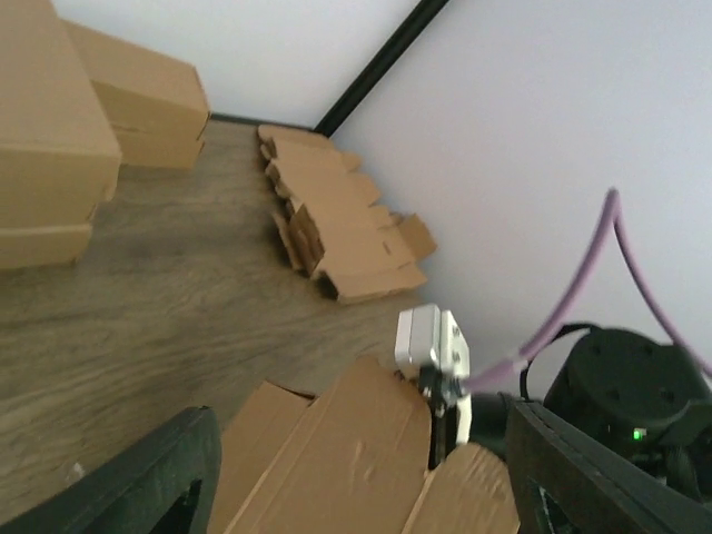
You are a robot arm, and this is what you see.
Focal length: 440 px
The surface at <268, 293> has a depth from the camera of 609 mm.
Between the surface at <354, 115> and the surface at <310, 337>, the one that comes first in depth is the surface at <310, 337>.
Given the surface at <619, 109> and the surface at <66, 257>, the farther one from the lens is the surface at <619, 109>.
From where the picture was taken, the surface at <629, 203> is about 663 mm away.
The z-distance from the camera to the surface at <372, 19> is 771 mm.
